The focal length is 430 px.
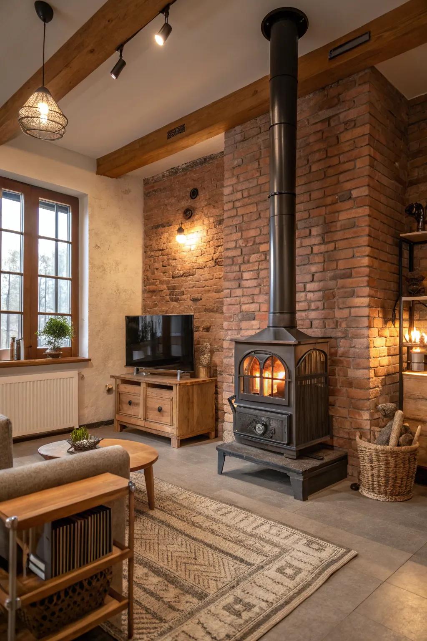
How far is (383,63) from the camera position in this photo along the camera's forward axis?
3.10 metres

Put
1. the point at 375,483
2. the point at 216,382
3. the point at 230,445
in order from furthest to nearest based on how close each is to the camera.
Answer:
the point at 216,382
the point at 230,445
the point at 375,483

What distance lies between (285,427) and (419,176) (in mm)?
2311

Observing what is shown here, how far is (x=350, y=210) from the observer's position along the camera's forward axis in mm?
3184

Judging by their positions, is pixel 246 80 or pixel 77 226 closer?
pixel 246 80

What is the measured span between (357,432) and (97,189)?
388 centimetres

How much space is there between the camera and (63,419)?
4609mm

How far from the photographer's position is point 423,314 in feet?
11.5

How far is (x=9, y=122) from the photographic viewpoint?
3.74 m

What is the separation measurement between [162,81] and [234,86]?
597 mm

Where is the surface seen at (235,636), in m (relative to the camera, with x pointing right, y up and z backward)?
(0.08, -1.13, -1.55)

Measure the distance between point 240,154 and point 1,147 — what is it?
92.8 inches

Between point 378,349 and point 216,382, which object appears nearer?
point 378,349

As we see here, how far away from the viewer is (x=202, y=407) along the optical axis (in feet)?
14.3

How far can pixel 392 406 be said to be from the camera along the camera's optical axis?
10.1 ft

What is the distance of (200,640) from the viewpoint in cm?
152

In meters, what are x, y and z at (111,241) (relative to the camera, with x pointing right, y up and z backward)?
(-1.22, 0.95, -5.20)

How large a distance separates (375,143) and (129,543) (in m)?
3.04

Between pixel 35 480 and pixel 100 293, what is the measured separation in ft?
12.5

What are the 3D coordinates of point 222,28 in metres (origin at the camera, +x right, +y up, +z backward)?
(0.06, 1.95, -2.88)

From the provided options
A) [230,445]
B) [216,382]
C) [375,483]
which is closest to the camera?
[375,483]

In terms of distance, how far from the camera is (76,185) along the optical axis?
488cm
